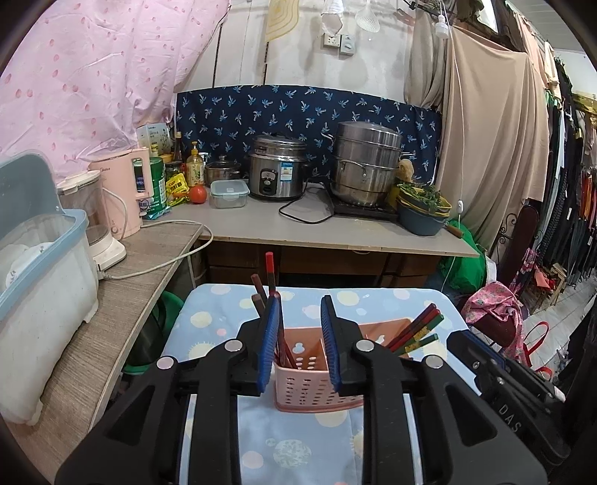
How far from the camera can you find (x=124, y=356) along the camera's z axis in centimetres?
25.1

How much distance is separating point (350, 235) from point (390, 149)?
0.362 metres

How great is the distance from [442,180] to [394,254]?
576 millimetres

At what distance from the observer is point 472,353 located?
0.114 m

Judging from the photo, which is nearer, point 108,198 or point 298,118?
point 108,198

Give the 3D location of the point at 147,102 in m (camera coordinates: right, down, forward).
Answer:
(-0.666, -0.616, 0.706)

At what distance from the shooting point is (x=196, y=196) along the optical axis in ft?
2.745

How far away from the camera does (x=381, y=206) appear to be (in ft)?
2.959

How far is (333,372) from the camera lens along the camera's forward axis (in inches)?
2.88

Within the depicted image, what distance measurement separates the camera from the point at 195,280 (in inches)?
30.89

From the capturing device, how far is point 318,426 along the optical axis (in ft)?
0.844

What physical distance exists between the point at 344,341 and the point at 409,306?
19.89 inches

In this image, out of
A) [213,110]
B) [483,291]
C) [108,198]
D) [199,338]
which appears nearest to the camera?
[199,338]

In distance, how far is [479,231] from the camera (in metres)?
1.151

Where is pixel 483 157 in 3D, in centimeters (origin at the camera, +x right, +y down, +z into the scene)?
(103.3, -47.3, 91.6)

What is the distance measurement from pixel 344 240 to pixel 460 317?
16.69 inches

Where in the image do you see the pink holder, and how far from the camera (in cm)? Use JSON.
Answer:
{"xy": [317, 373], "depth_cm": 21.5}

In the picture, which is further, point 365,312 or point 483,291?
point 483,291
